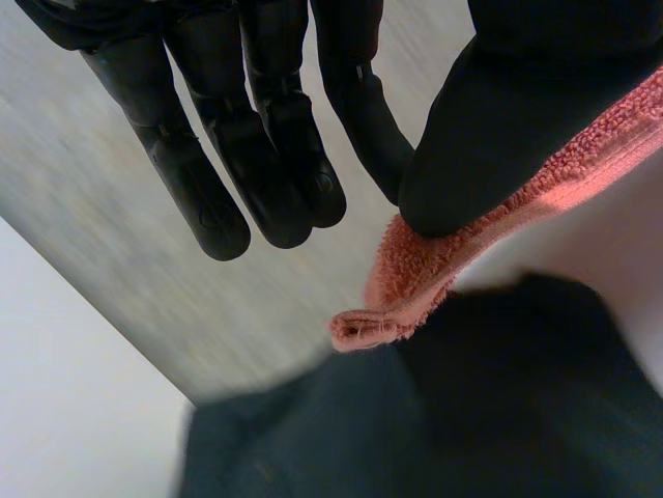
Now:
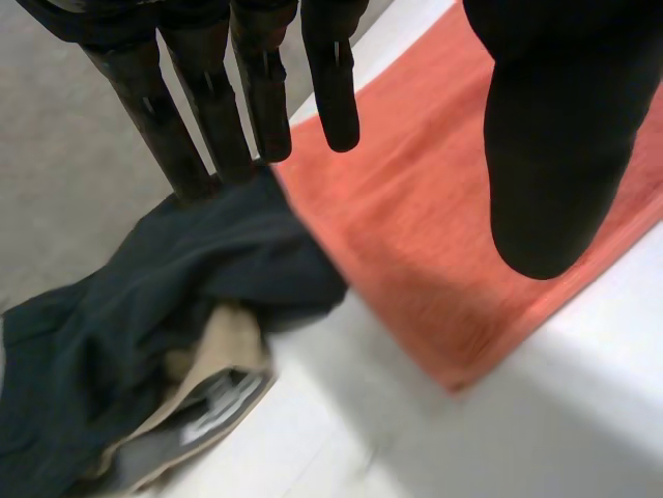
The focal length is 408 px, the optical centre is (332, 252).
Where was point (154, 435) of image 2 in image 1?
out of view
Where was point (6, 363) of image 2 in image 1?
[185, 475]
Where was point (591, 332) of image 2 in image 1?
out of view
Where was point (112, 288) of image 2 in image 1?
[325, 447]
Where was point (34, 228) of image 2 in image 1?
[230, 305]
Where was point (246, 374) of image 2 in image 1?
out of view
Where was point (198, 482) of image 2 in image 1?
out of view
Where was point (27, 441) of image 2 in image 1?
out of view
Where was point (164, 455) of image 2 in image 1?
out of view
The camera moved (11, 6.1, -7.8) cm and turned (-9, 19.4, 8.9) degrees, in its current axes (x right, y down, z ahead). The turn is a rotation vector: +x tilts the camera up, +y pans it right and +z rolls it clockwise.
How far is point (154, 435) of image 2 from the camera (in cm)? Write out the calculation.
In image 1: out of view, so can't triangulate
Depth by eye ≈ 28.8 cm
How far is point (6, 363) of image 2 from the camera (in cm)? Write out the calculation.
In image 1: (185, 475)
Lens distortion: small
With the camera's turn undone = (185, 475) rotated by (9, -19.4, -8.9) degrees = (60, 462)
Parallax in y = 462 - 363 = 99 px
Pixels from centre = 462 - 252 = 210 px
Depth = (focal length · move down - pixels from centre · move ahead) / parallax = (408 · 6.1 - 210 · (-7.8)) / 99 = (2488.8 - (-1638)) / 99 = 4126.8 / 99 = 41.7 cm
